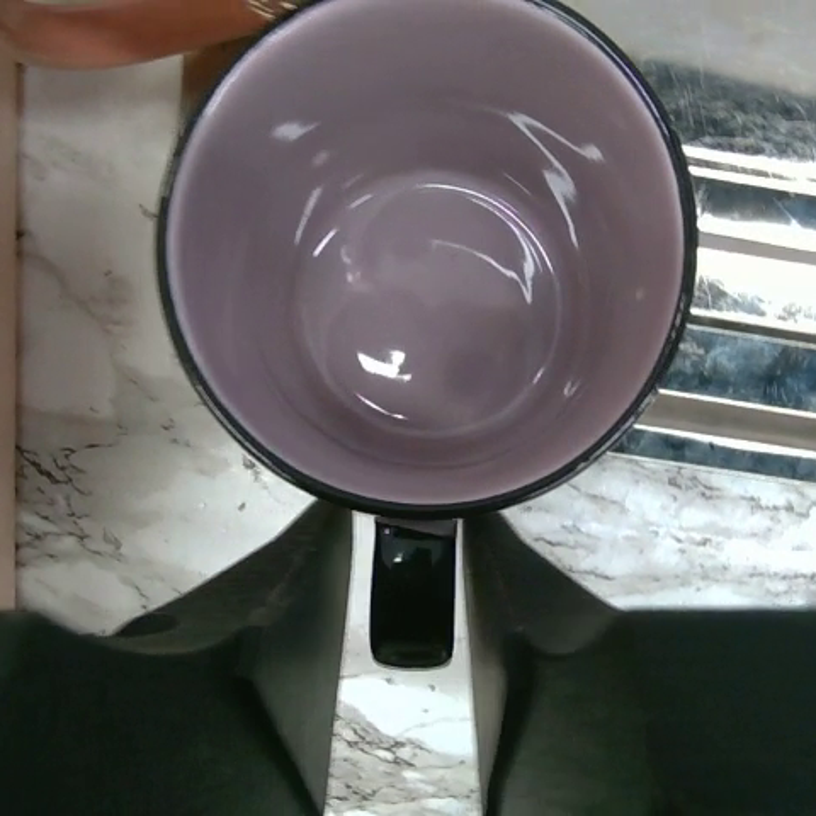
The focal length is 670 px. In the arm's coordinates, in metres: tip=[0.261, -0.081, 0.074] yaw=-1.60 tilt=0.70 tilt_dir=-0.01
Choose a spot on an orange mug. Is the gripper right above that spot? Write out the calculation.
Orange mug: at (48, 33)
Spot straight below the gripper: (407, 500)
Offset right in the image ≈ -0.067 m
Offset up in the image ≈ 0.094 m
Image right, in the arm's axes = (cos(yaw), sin(yaw)) = (cos(-1.60), sin(-1.60)) = (-0.029, -1.000)
Image up, in the arm's axes = (-sin(yaw), cos(yaw)) = (1.000, -0.029)
Move = offset right × image right + offset up × image up = -0.067 × (-0.029, -1.000) + 0.094 × (1.000, -0.029) = (0.096, 0.064) m
New position = tip + move = (0.261, -0.081) + (0.096, 0.064) = (0.357, -0.017) m
Distance to move = √(0.096² + 0.064²) = 0.115 m
Lined up (within 0.02 m)? 0.115 ≥ 0.02, so no
